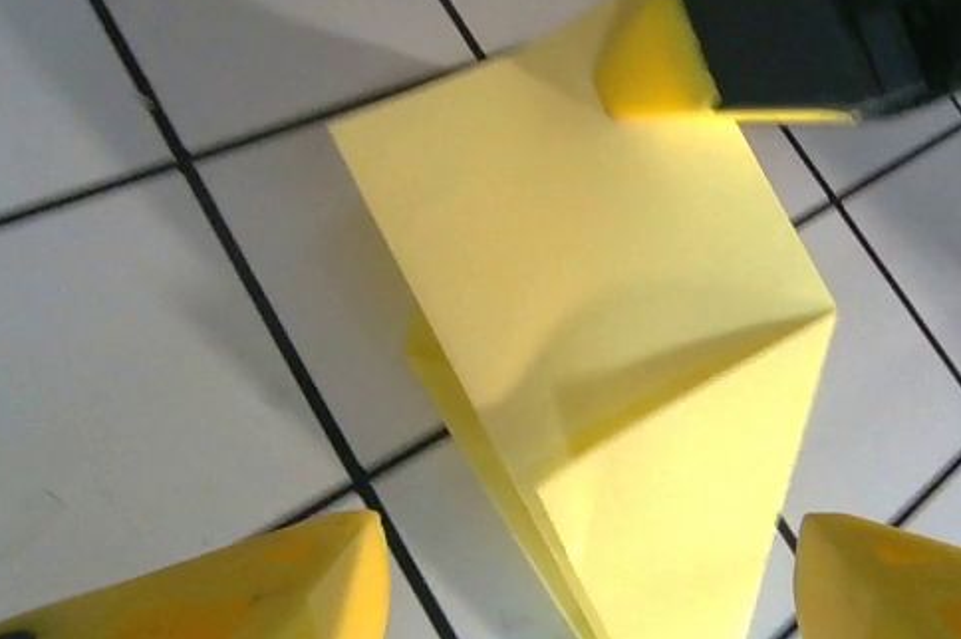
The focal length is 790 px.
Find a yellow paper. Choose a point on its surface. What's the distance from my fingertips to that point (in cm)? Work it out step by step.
Where the fingertips would meet: pixel (589, 550), depth ≈ 9.4 cm
Yellow paper: pixel (618, 344), depth ≈ 20.4 cm
Ahead = object depth - fingertip depth = 20.4 - 9.4 = 11.0 cm
Right of the fingertips ≈ 0.9 cm
Down from the fingertips ≈ -1.4 cm
Straight-line distance = sqrt(ahead^2 + right^2 + down^2) = sqrt(11.0^2 + 0.9^2 + (-1.4)^2) = 11.1 cm
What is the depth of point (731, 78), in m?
0.183
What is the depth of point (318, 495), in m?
0.195
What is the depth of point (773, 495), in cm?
20.7
